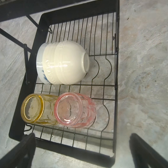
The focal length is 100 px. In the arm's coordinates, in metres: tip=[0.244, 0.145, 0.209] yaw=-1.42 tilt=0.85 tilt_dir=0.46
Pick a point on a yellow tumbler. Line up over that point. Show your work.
Yellow tumbler: pixel (34, 107)
Spot straight below the gripper: (105, 125)
Offset right in the image ≈ -0.144 m
Offset up in the image ≈ 0.040 m
Image right, in the arm's axes = (cos(yaw), sin(yaw)) = (cos(-1.42), sin(-1.42)) = (0.150, -0.989)
Image up, in the arm's axes = (-sin(yaw), cos(yaw)) = (0.989, 0.150)
Move = offset right × image right + offset up × image up = -0.144 × (0.150, -0.989) + 0.040 × (0.989, 0.150) = (0.018, 0.148) m
Target = tip + move = (0.244, 0.145) + (0.018, 0.148) = (0.262, 0.293) m
Length of the move = √(0.018² + 0.148²) = 0.149 m
Lined up already (within 0.02 m)? 0.149 ≥ 0.02, so no
